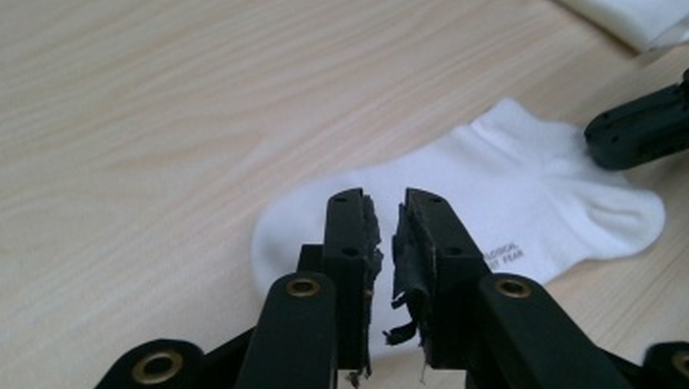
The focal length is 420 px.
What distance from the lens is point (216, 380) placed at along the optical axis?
64 millimetres

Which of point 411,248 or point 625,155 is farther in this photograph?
point 625,155

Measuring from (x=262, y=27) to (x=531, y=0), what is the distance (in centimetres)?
18.1

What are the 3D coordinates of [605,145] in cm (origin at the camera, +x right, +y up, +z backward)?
(12.2, 2.3, -19.2)

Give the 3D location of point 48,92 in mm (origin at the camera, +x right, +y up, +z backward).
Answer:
(-141, 49, -199)

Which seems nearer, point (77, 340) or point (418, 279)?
point (418, 279)

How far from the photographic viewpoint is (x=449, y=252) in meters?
0.081

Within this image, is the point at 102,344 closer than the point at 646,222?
Yes

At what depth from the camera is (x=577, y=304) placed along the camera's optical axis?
0.554ft

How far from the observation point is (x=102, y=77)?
20.7 centimetres

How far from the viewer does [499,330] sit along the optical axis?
0.064 meters

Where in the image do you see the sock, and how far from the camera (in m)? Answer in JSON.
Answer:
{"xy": [478, 199], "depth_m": 0.187}

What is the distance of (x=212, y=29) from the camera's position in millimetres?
233

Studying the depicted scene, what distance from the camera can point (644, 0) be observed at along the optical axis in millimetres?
259

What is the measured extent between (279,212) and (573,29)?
0.749ft

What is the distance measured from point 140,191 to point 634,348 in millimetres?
213

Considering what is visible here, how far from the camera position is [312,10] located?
251 millimetres

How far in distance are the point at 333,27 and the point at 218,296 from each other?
6.58 inches
